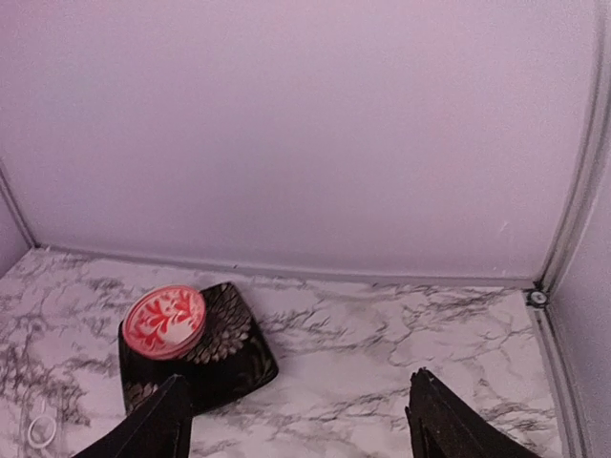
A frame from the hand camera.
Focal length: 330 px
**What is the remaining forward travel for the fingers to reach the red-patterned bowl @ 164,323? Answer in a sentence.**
Only counting the approach direction, the red-patterned bowl @ 164,323 is forward of the fingertip plane by 257 millimetres.

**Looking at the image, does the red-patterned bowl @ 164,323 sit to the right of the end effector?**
No.

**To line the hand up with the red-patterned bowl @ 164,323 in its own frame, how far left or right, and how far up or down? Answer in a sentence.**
In the gripper frame, pointing the fingers straight at the red-patterned bowl @ 164,323 calls for a shift of 185 millimetres to the left and 218 millimetres down.

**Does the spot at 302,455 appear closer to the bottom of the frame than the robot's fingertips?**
Yes.

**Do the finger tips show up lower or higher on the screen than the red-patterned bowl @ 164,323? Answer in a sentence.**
In the photo, the finger tips appear lower than the red-patterned bowl @ 164,323.

